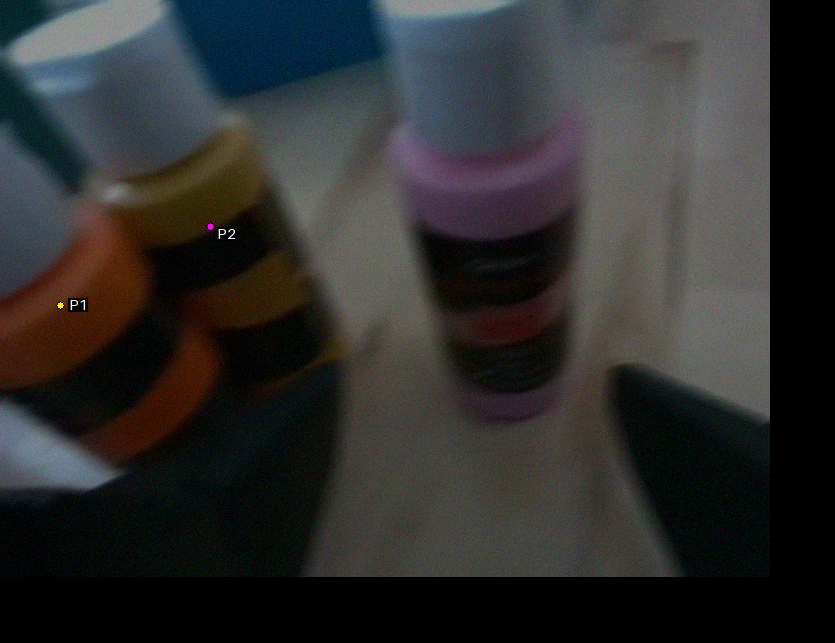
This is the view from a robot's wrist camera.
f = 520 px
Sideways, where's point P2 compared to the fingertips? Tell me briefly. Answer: Just about 5.3 cm to the left.
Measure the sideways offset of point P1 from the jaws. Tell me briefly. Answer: Probably 6.7 cm to the left.
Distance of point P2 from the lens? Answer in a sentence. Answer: The camera is 10.1 cm from point P2.
